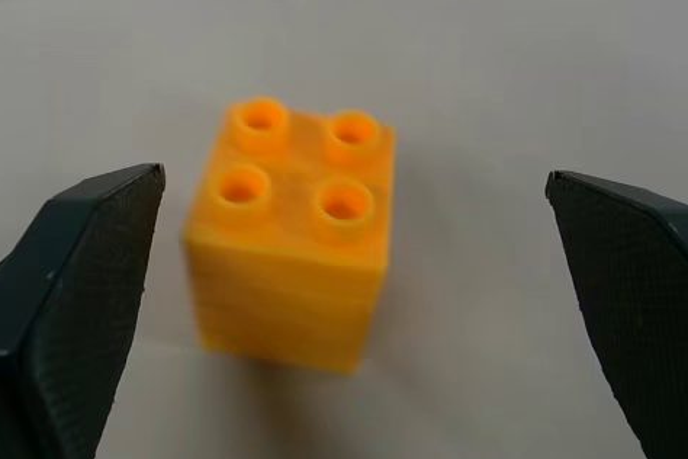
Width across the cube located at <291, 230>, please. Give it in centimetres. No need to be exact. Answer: 3
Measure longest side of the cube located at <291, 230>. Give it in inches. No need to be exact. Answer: 2
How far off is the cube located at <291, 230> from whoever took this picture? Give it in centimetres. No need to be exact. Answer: 10
